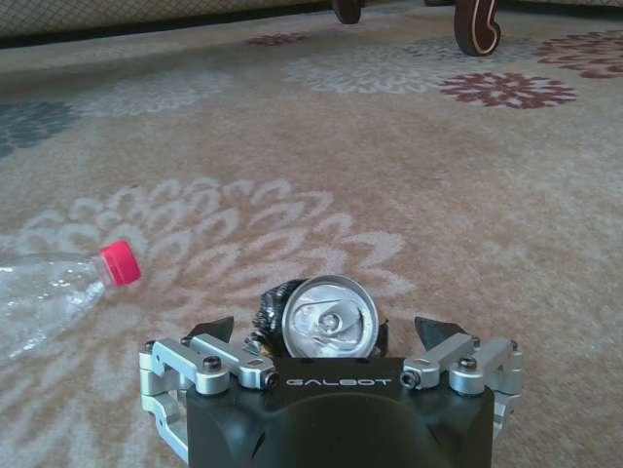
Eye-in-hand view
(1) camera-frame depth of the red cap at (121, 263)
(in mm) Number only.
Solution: 265
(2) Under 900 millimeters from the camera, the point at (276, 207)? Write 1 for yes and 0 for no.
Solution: 1
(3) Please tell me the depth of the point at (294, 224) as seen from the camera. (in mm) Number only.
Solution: 358
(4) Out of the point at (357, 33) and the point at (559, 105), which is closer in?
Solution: point at (559, 105)
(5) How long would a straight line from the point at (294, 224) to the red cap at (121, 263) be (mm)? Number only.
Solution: 153
